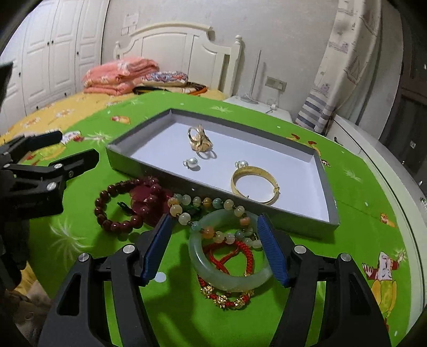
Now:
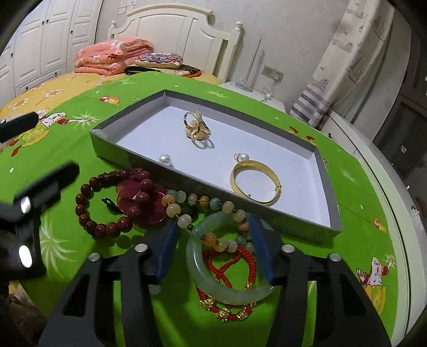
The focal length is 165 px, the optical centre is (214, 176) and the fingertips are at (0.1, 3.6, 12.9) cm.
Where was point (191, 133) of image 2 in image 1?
[196, 146]
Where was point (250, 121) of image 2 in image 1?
[251, 131]
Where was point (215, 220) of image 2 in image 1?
[216, 217]
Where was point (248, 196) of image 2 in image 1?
[246, 197]
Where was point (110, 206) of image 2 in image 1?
[124, 208]
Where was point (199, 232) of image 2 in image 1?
[198, 227]
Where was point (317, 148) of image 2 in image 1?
[316, 151]
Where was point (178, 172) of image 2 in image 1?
[184, 178]
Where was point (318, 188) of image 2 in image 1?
[318, 188]
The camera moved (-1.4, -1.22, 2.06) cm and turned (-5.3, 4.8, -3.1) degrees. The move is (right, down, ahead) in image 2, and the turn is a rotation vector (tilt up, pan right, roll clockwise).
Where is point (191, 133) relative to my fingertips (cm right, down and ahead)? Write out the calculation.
Match in image 1: (196, 146)
Lens distortion: small
Without the rotation = (196, 146) rotated by (5.3, -4.8, 3.1) degrees = (183, 128)
Parallax in x = 183 − 191 = -8 px, too small to triangulate
Depth by eye ≈ 21.4 cm
Right of the camera ≈ -3.1 cm
Down from the camera ≈ -5.8 cm
From the fingertips = (right, down, depth) − fingertips = (-3.1, -5.8, 21.4) − (0.1, 3.6, 12.9) = (-3.2, -9.4, 8.5) cm
Would closing now pinch that exact spot? no
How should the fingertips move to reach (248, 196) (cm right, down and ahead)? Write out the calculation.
Match in image 1: (246, 197)
Lens distortion: small
Without the rotation = (246, 197) rotated by (5.3, -4.8, 3.1) degrees = (231, 183)
Parallax in x = 231 − 248 = -17 px
Pixels from centre = 231 − 214 = 17 px
Depth = (focal length × move right − pixels from centre × move ahead) / parallax = (165 × (-1.4) − 17 × 2.06) / (-17) = (-231 − 35.02) / (-17) = -266.02 / (-17) = 15.6 cm
Right of the camera = (x − centre x) × depth / focal length = (248 − 214) × 15.6 / 165 = 3.2 cm
Down from the camera = (y − centre y) × depth / focal length = (196 − 176) × 15.6 / 165 = 1.9 cm
From the fingertips = (right, down, depth) − fingertips = (3.2, 1.9, 15.6) − (0.1, 3.6, 12.9) = (3.1, -1.7, 2.7) cm
Would closing now pinch that exact spot? no
